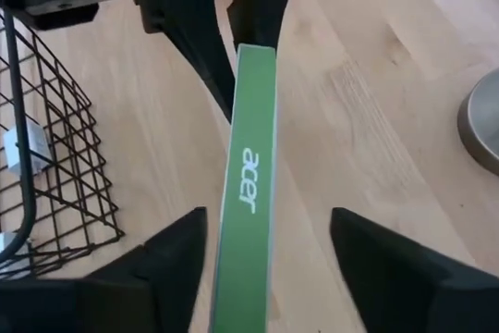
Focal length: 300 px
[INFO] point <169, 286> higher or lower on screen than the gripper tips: lower
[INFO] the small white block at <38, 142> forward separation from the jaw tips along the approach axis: 193 millimetres
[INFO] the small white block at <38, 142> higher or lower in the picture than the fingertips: higher
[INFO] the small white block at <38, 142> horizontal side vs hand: left
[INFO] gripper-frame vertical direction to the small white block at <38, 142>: down
